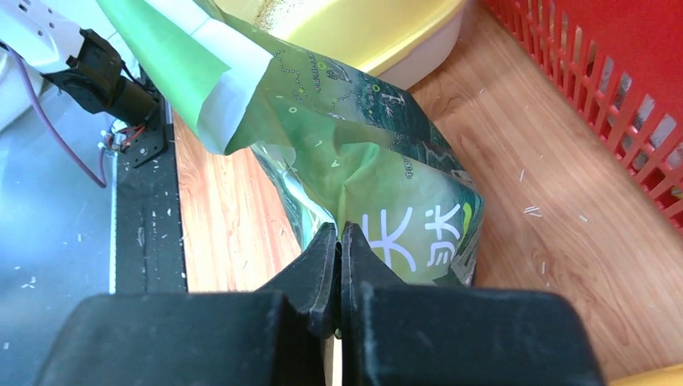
(1) The point at (565,236): less than 24 in from camera? (Y/N)
Solution: Y.
(2) The point at (471,43): less than 10 in from camera? (Y/N)
Solution: N.
(3) The point at (364,231): less than 2.9 in from camera? (Y/N)
Solution: N.
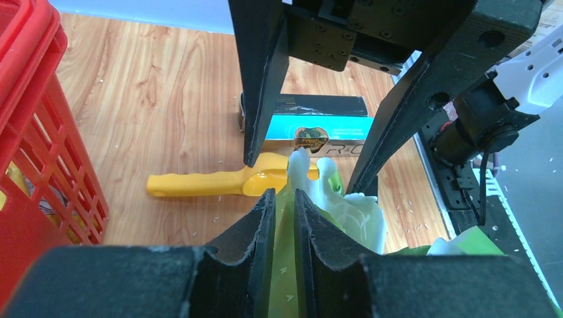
(4) The point at (103,228): less than 9 in from camera? (Y/N)
Solution: N.
(5) The point at (326,24): less than 10 in from camera? (Y/N)
Solution: Y.
(6) The point at (273,65): less than 11 in from camera? (Y/N)
Solution: Y.
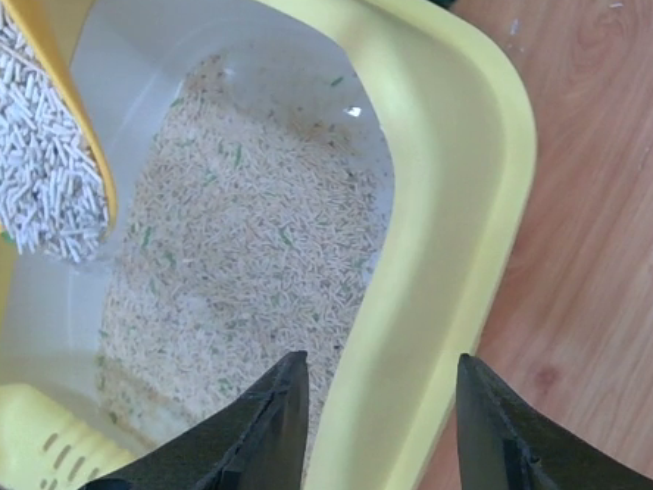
(7) The point at (584,30): less than 30 in from camera? (Y/N)
Solution: Y.
(8) The point at (633,15): less than 27 in from camera? (Y/N)
Solution: Y.
(9) The point at (459,121): less than 20 in from camera? (Y/N)
Solution: Y.
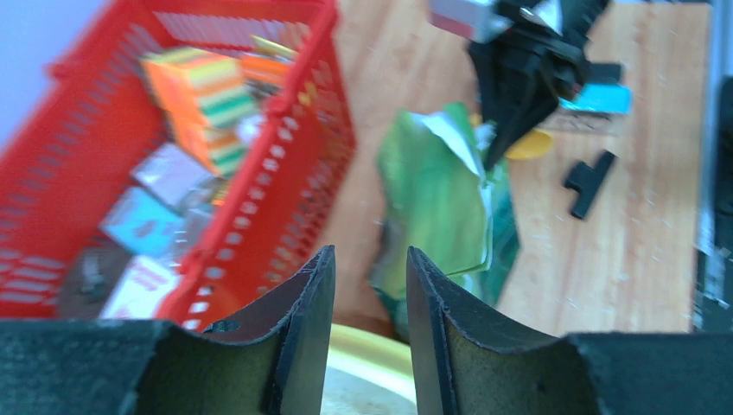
(10) The point at (115,275): less than 30 in from camera? (Y/N)
Solution: Y.
(11) The point at (140,184): less than 50 in from camera? (Y/N)
Solution: Y.
(12) The point at (703,243): less than 8 in from camera? (Y/N)
Solution: N.
